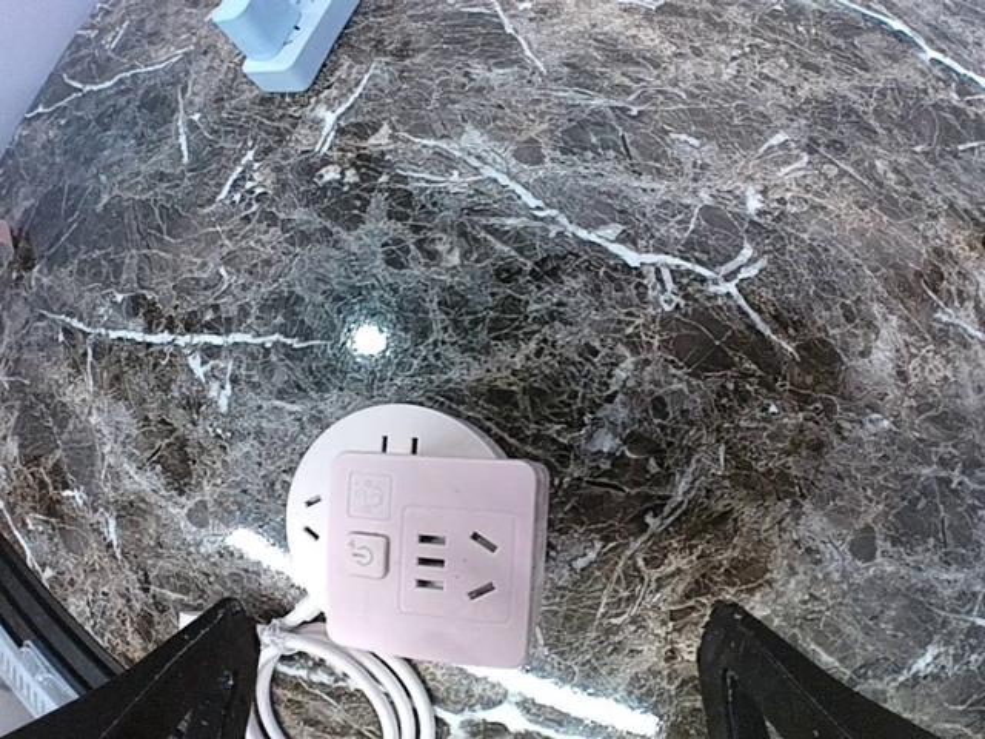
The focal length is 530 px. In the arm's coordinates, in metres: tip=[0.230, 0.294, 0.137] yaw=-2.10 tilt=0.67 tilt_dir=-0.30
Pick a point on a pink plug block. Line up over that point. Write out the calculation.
Pink plug block: pixel (436, 539)
Going straight down, the gripper lands at: (507, 596)
Gap right in the image ≈ -0.019 m
Gap up in the image ≈ 0.015 m
Image right, in the arm's axes = (cos(yaw), sin(yaw)) = (cos(-2.10), sin(-2.10)) = (-0.505, -0.863)
Image up, in the arm's axes = (-sin(yaw), cos(yaw)) = (0.863, -0.505)
Move = gap right × image right + gap up × image up = -0.019 × (-0.505, -0.863) + 0.015 × (0.863, -0.505) = (0.023, 0.009) m
Target = tip + move = (0.230, 0.294) + (0.023, 0.009) = (0.253, 0.303) m
Length of the move = √(0.023² + 0.009²) = 0.025 m
Lined up already (within 0.02 m)? 0.025 ≥ 0.02, so no
